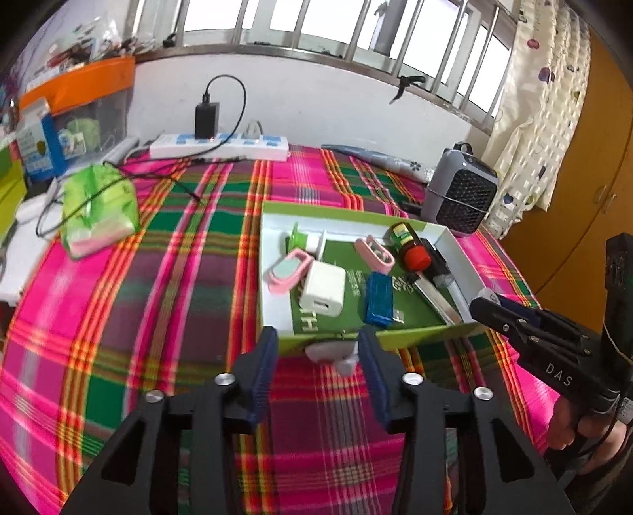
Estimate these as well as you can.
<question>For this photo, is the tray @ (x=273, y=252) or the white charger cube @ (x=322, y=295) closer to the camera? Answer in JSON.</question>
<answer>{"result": "white charger cube"}</answer>
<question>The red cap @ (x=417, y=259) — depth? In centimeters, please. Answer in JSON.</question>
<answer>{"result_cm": 24.7}</answer>
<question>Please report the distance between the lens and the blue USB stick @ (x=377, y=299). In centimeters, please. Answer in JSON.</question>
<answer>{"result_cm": 20.5}</answer>
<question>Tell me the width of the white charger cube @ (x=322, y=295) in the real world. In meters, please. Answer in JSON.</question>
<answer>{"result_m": 0.032}</answer>
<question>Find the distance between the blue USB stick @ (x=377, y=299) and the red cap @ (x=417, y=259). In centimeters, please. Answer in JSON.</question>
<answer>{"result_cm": 7.9}</answer>
